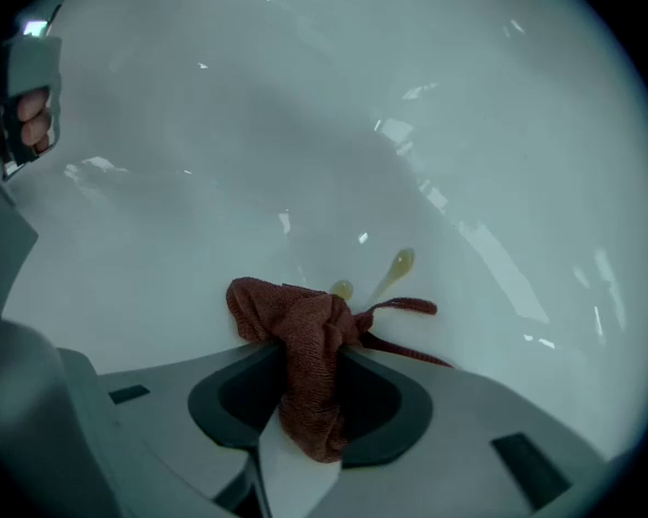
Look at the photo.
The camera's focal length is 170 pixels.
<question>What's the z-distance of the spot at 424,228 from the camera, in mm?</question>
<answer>121 millimetres</answer>
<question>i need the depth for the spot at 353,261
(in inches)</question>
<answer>5 inches</answer>
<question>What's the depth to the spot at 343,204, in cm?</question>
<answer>13 centimetres</answer>
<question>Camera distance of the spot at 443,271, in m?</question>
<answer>0.12 metres</answer>
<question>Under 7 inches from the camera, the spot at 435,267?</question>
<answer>yes</answer>
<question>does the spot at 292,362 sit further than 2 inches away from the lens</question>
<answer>yes</answer>
